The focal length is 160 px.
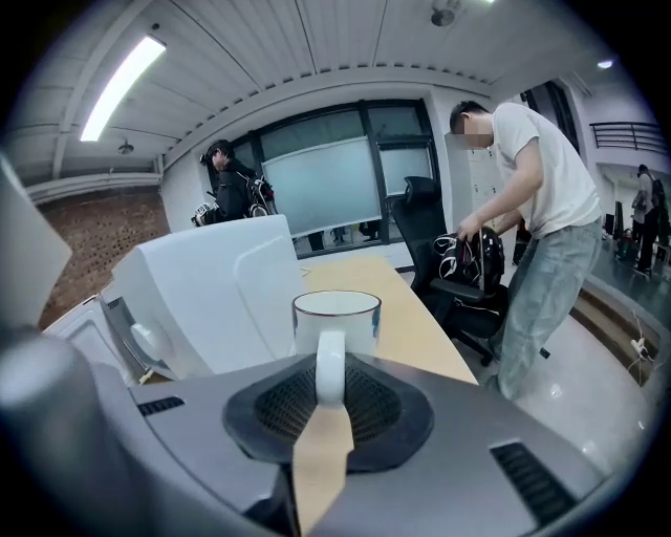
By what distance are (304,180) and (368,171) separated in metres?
0.899

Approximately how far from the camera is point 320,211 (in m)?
2.171

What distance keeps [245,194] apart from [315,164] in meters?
1.434

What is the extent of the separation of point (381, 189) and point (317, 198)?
90.2 centimetres

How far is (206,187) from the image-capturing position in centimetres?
184.8

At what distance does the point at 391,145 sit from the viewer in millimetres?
1747

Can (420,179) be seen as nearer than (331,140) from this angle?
Yes

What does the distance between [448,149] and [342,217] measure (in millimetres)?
1683

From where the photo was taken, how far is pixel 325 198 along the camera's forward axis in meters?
2.103

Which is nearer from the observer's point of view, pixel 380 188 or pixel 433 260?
pixel 433 260

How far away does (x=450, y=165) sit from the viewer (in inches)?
57.99

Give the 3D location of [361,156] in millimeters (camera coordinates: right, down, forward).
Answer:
(365, -1582, 1857)

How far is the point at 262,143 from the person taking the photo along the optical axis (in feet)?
5.940

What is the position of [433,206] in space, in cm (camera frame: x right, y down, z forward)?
(60.6, -40.7, 83.2)

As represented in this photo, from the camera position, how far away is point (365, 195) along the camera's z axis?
205.5cm

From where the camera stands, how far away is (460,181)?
4.583 ft
